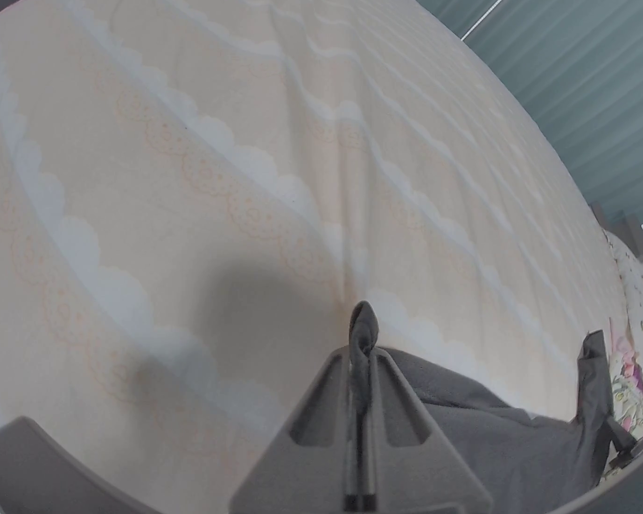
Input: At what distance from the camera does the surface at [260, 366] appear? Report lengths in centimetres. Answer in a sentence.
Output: The z-distance from the camera to the surface at [260, 366] is 8.9 cm.
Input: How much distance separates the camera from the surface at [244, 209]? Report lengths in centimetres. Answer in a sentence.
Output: The z-distance from the camera to the surface at [244, 209] is 10.3 cm.
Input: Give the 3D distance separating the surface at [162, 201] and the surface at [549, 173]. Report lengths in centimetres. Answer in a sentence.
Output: The vector from the surface at [162, 201] to the surface at [549, 173] has a length of 72.6 cm.
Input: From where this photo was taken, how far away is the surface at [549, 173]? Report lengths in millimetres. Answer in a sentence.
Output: The camera sees the surface at [549, 173] at a depth of 414 mm.
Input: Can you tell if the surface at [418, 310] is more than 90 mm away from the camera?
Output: Yep
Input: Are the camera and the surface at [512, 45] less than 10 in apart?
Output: Nope
